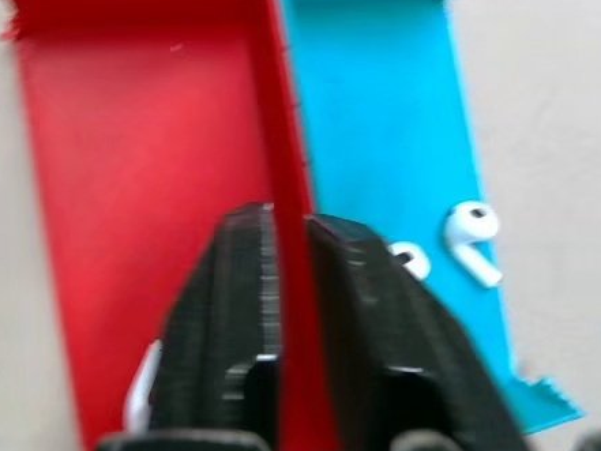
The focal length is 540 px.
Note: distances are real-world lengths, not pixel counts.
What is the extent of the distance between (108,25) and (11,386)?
11.0 cm

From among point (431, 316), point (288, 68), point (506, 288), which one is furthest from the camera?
point (506, 288)

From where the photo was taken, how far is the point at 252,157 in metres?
0.170

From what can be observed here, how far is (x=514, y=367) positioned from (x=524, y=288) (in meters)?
0.029

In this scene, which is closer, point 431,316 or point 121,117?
point 431,316

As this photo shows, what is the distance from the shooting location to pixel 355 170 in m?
0.184

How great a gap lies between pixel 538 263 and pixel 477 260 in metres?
0.031

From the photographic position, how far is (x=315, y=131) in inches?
7.03

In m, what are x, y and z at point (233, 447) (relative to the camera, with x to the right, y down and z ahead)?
(-0.007, 0.021, 0.053)

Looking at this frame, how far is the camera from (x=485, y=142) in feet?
0.673

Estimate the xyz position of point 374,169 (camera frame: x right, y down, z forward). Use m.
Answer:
(0.025, -0.019, 0.186)

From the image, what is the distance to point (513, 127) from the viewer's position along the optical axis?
0.688 ft

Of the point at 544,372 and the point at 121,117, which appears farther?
the point at 544,372

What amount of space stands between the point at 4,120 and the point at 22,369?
0.241 ft

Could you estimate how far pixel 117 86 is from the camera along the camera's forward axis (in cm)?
15.7

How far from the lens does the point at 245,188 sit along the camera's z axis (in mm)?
169

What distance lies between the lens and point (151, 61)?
16.0 cm

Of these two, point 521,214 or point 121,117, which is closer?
point 121,117

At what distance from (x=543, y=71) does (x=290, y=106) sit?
121mm

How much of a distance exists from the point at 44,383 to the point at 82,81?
0.090 meters

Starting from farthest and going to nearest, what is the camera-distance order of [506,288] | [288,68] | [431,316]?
[506,288] → [288,68] → [431,316]

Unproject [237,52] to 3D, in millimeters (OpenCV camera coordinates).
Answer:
(-20, -55, 168)

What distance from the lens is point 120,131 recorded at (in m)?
0.157
